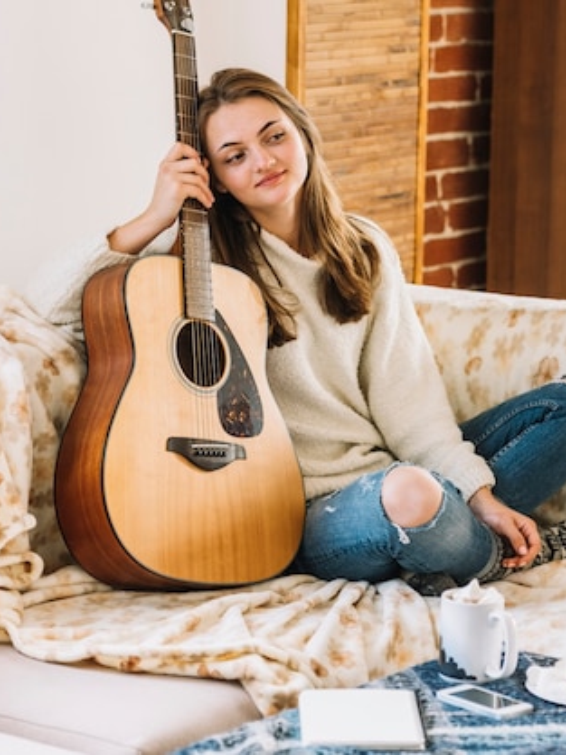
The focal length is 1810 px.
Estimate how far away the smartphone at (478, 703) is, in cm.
194.6
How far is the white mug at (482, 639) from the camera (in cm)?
202.9
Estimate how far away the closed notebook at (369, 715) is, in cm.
185.8
